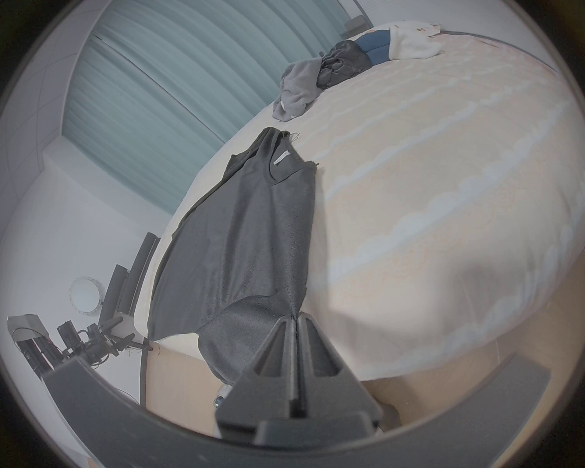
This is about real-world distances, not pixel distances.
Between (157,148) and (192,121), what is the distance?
0.632 meters

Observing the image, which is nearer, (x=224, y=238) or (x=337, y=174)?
(x=337, y=174)

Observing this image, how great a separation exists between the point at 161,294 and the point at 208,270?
0.265 m

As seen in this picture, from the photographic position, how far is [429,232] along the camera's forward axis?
79mm

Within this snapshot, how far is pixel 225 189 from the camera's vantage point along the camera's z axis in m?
0.361

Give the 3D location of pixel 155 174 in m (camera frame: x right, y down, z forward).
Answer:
(-1.891, -0.817, 1.679)

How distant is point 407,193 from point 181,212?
980 mm

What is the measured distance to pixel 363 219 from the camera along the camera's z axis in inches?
4.51

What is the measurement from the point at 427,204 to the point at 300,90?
417mm

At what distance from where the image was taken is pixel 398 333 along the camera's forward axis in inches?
2.78

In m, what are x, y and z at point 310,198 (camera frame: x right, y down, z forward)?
(0.018, -0.034, 0.150)

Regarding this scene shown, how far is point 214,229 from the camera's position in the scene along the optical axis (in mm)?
270

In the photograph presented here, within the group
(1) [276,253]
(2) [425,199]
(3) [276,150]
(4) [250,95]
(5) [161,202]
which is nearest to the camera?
(2) [425,199]

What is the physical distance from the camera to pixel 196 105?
45.07 inches

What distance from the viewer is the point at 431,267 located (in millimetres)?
72

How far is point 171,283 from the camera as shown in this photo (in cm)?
30.5

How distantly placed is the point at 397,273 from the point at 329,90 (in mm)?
503

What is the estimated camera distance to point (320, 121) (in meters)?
0.255

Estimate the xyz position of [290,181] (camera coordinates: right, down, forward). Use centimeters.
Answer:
(-0.1, -6.1, 18.0)

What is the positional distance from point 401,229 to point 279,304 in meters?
0.102

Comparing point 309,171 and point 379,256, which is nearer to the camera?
point 379,256

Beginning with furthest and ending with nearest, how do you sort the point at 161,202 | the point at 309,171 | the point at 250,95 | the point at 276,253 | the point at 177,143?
the point at 161,202, the point at 177,143, the point at 250,95, the point at 309,171, the point at 276,253

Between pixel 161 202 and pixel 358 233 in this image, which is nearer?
pixel 358 233
